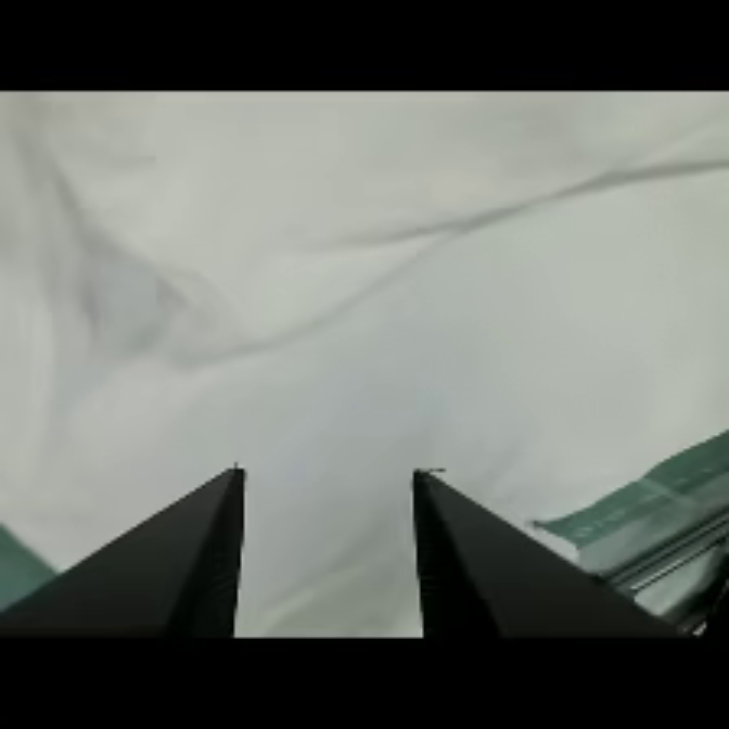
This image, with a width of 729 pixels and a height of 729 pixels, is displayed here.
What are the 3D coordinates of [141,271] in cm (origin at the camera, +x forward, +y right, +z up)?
(24.0, -6.1, 3.2)

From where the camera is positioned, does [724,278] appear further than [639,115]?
Yes

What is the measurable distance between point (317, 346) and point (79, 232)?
0.346 feet

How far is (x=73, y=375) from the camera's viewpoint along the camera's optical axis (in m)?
0.25

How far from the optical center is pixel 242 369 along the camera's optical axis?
11.20 inches

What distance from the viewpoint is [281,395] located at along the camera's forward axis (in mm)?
303

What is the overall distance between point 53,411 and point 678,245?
1.051ft

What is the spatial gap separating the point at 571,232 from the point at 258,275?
0.16 meters

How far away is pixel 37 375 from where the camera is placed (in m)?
0.24

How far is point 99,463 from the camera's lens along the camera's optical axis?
0.27 metres

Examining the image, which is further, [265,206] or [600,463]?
[600,463]

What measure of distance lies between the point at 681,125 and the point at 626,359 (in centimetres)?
13.3

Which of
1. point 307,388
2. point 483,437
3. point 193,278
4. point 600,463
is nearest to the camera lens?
point 193,278

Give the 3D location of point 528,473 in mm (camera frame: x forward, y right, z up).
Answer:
(437, 106, -54)

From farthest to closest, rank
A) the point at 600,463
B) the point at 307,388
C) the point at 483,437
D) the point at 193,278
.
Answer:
the point at 600,463, the point at 483,437, the point at 307,388, the point at 193,278

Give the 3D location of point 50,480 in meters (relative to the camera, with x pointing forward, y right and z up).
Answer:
(0.262, -0.097, -0.035)

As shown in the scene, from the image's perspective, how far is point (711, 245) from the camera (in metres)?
0.42

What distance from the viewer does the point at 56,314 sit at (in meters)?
0.23

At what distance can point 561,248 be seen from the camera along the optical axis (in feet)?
1.16

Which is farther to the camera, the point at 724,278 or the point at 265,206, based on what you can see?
the point at 724,278

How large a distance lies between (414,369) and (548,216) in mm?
87

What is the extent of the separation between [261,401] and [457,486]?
145 millimetres

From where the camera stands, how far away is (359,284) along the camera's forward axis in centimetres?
29.5
